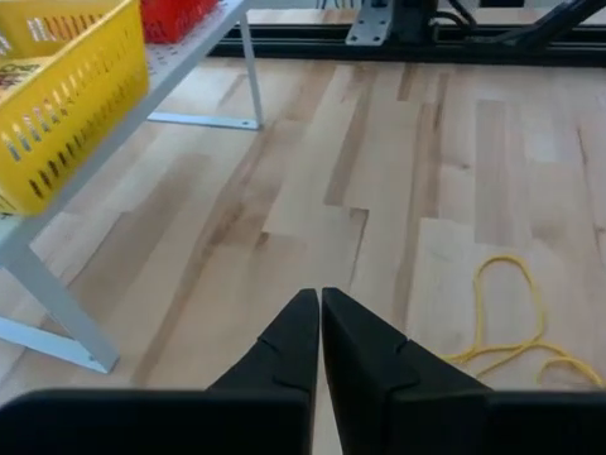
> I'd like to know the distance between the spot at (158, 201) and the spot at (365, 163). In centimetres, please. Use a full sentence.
In the real scene, the spot at (158, 201) and the spot at (365, 163) are separated by 21.0 cm, point to point.
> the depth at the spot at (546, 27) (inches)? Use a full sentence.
The z-distance from the camera to the spot at (546, 27) is 19.2 in.
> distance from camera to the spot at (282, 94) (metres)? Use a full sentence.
In this image, the depth of the spot at (282, 94) is roughly 0.522 m.
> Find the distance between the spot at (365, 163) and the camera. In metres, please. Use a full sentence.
The depth of the spot at (365, 163) is 0.412 m.
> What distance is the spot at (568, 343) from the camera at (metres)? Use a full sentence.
From the viewpoint of this photo, the spot at (568, 343) is 0.270 m away.
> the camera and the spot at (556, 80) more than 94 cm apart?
no
